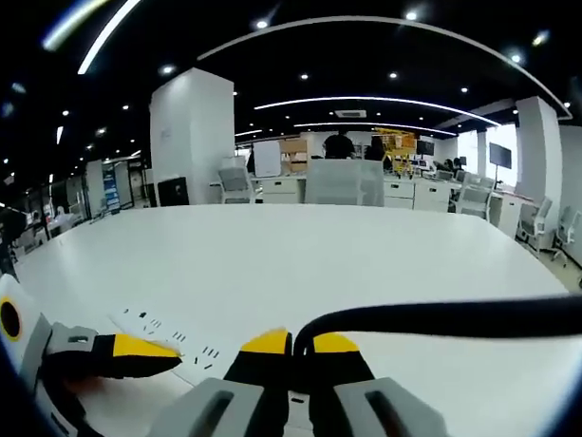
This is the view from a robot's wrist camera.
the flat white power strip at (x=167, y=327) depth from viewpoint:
16.6 cm
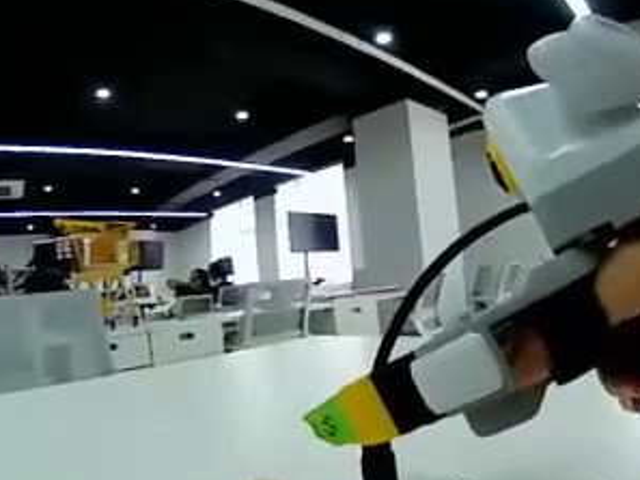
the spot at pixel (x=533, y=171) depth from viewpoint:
13.3 cm
